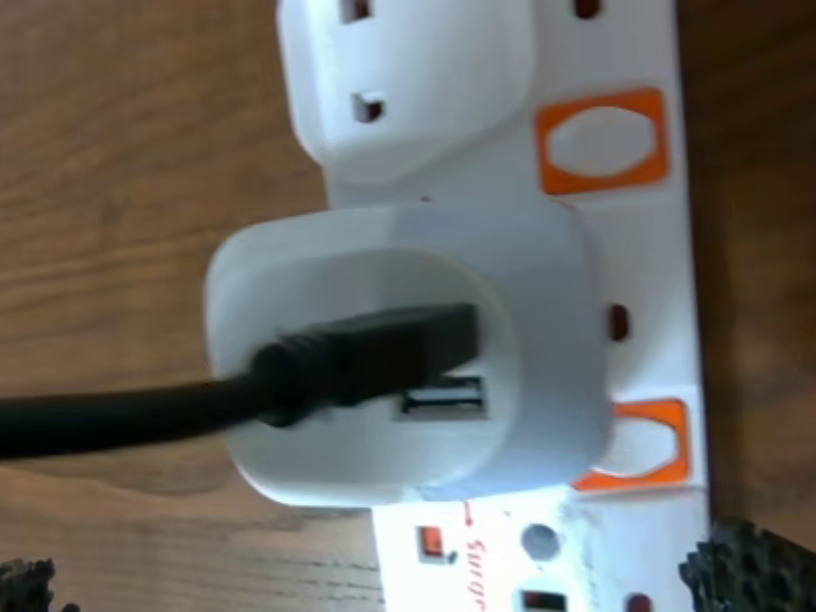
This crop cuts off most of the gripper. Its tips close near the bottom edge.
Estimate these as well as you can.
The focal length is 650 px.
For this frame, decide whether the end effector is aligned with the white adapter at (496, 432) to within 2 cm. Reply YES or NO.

NO

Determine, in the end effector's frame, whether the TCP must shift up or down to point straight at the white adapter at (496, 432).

Up.

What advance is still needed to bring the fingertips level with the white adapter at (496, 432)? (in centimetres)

About 1.0 cm.

